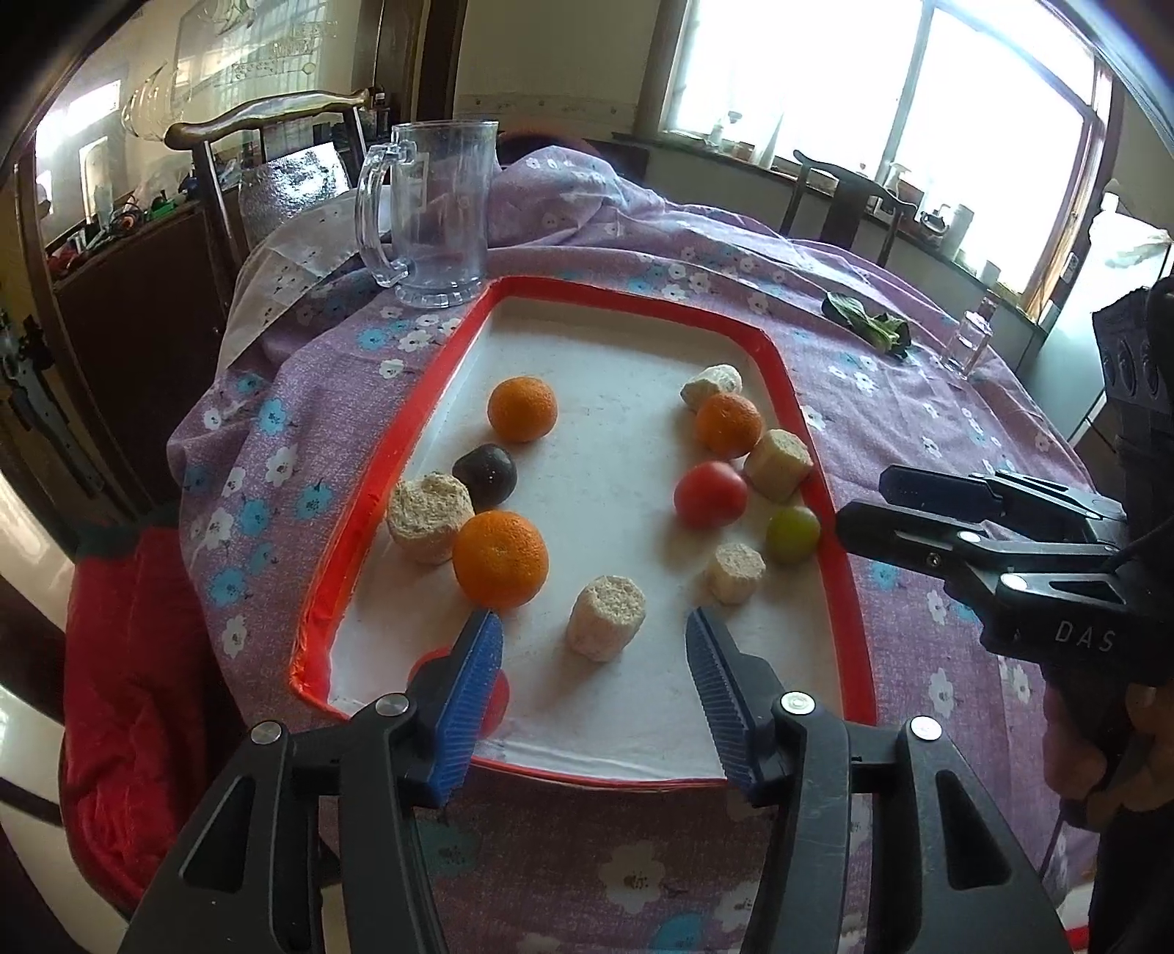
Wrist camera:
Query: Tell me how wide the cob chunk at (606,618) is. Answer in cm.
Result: about 2.3 centimeters
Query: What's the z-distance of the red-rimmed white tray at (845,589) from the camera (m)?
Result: about 0.172 meters
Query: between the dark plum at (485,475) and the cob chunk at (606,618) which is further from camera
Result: the dark plum
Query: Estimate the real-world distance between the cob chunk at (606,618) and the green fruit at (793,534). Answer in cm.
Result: about 10.4 centimeters
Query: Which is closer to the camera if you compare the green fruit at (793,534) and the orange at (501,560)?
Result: the orange
